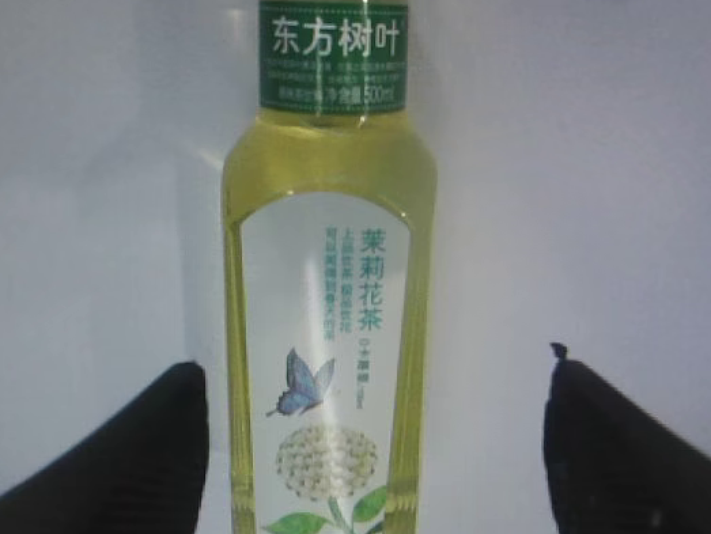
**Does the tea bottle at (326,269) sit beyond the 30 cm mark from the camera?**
No

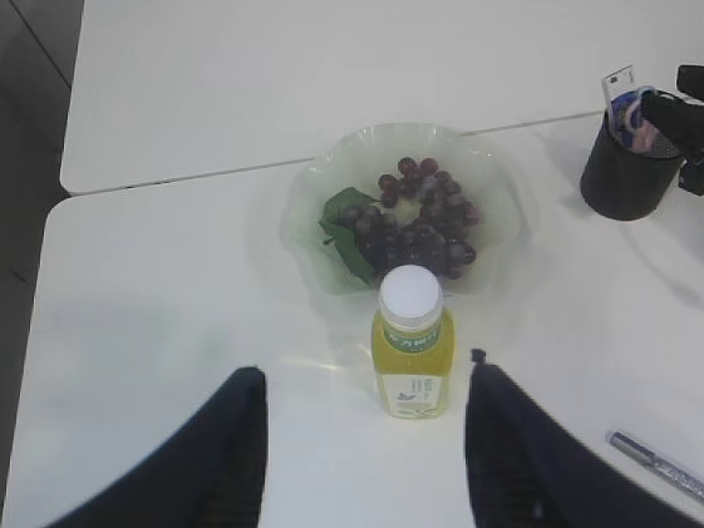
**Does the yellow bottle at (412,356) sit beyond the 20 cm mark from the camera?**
Yes

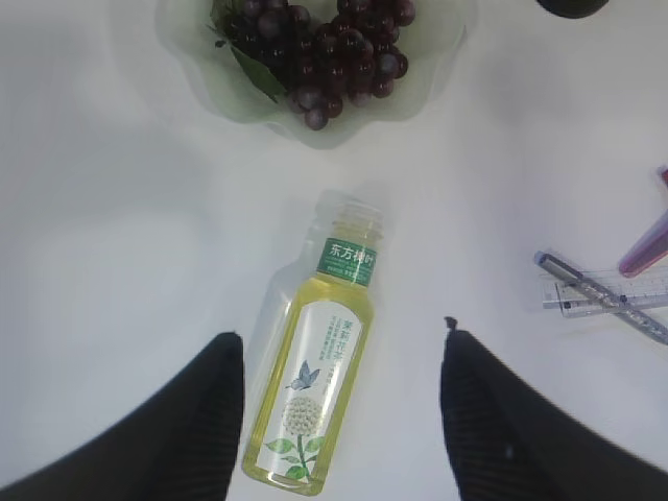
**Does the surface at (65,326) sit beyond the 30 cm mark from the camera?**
Yes

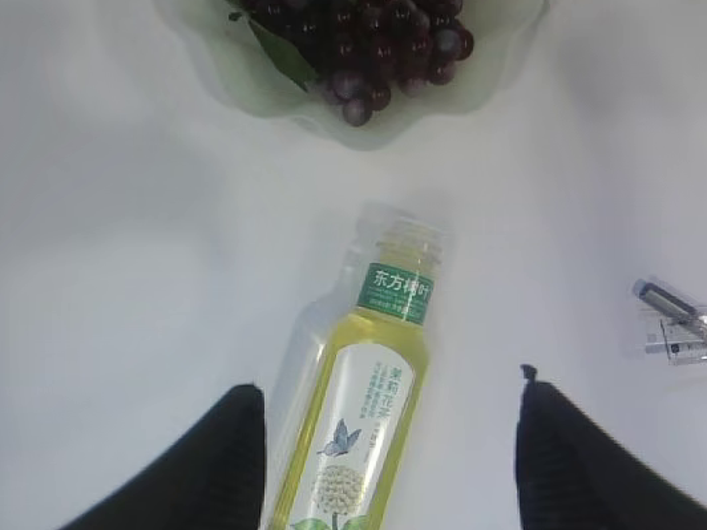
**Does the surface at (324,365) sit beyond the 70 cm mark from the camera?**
No

